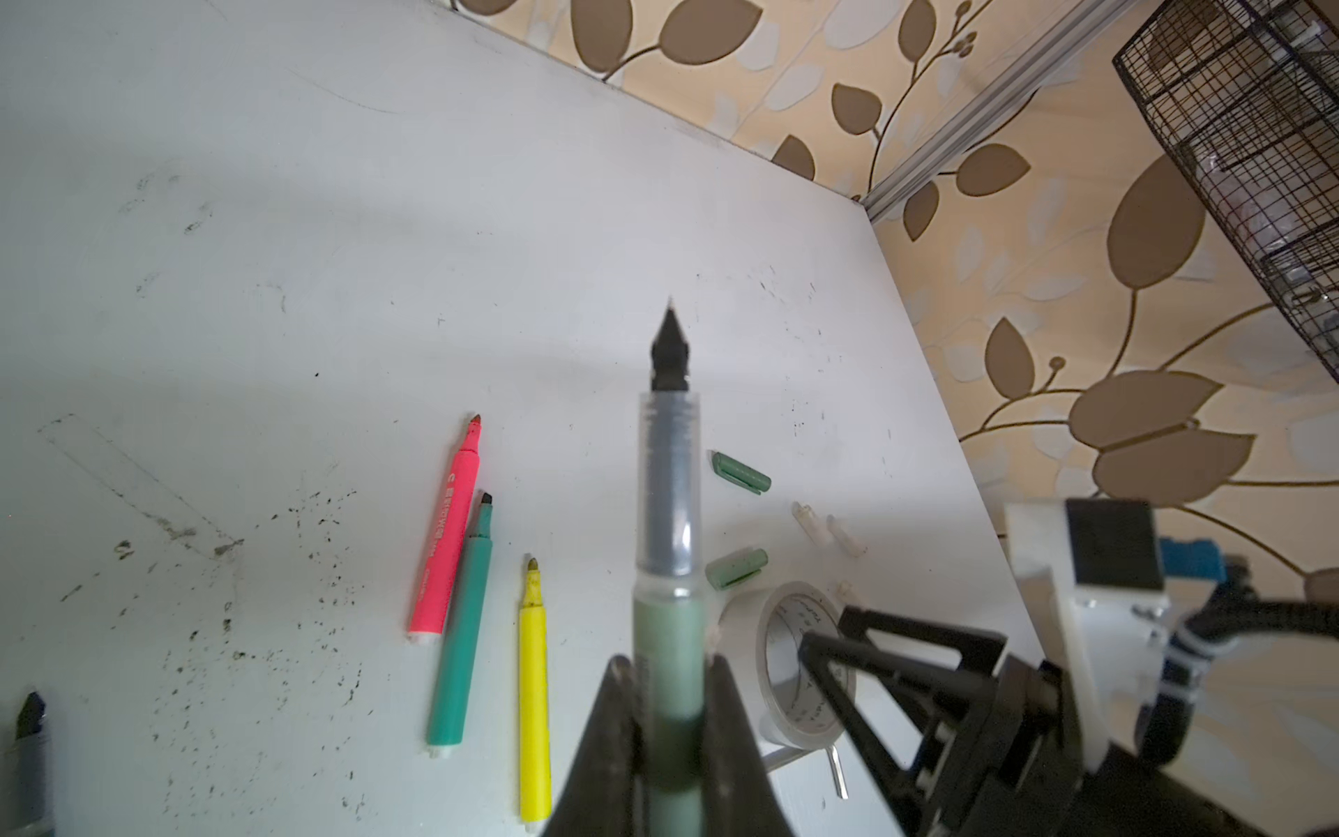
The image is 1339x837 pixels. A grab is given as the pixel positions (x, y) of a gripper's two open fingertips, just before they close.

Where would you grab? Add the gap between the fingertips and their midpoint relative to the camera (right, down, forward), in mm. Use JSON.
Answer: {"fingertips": [[403, 557], [506, 568]], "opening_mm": 53, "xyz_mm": [-117, 75, 259]}

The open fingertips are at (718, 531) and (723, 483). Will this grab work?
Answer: No

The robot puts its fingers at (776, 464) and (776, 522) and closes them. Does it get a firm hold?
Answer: No

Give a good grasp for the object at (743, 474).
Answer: [[703, 453], [771, 492]]

